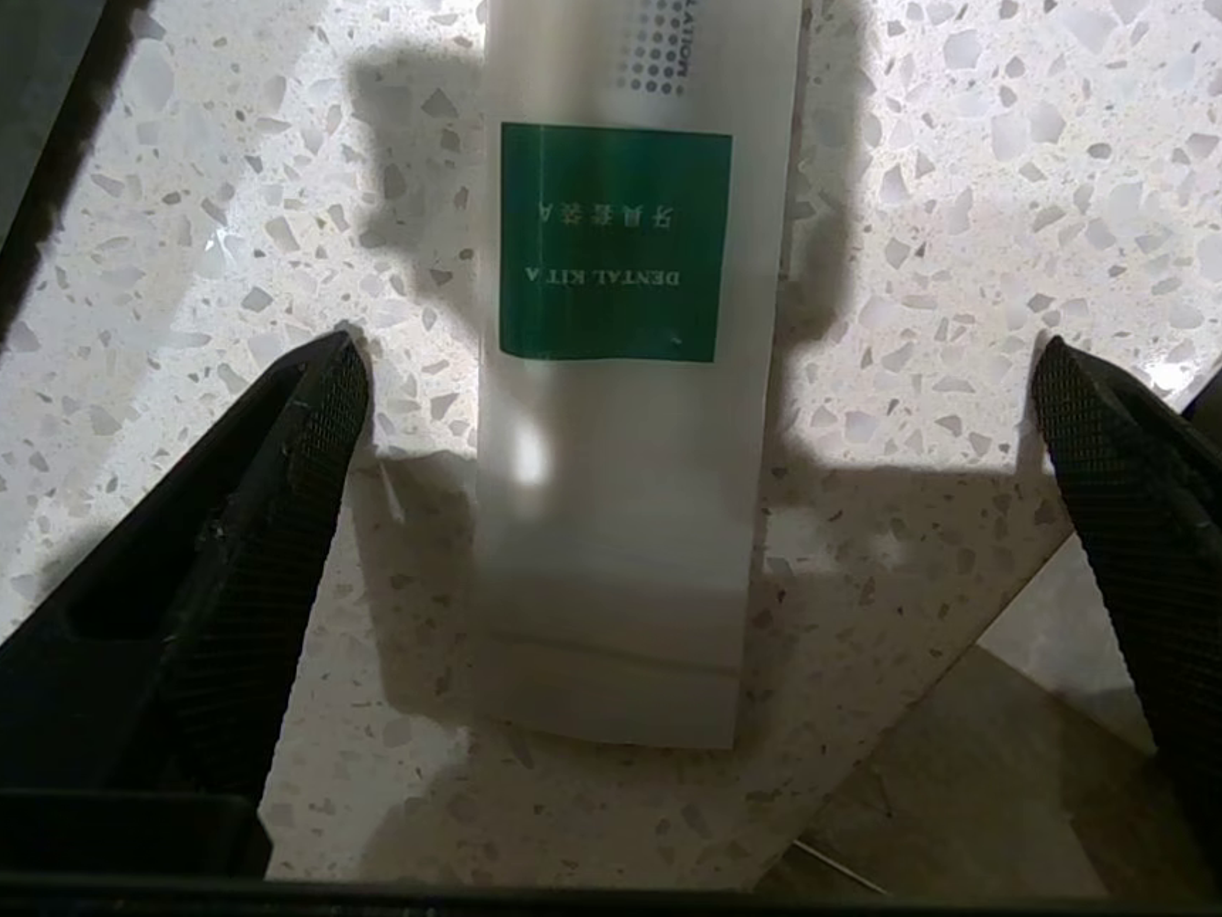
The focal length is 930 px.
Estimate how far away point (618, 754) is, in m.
0.151
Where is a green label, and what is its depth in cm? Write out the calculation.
Pixel: (609, 190)
Edge pixels: (606, 359), (617, 129)
Apparent size = sqrt((617 - 606)^2 + (359 - 129)^2) = 230 px
Physical size ≈ 2.8 cm
Depth = focal length * physical size / apparent size = 930 * 2.8 / 230 = 11.3 cm
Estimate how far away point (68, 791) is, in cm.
6.0
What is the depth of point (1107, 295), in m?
0.125
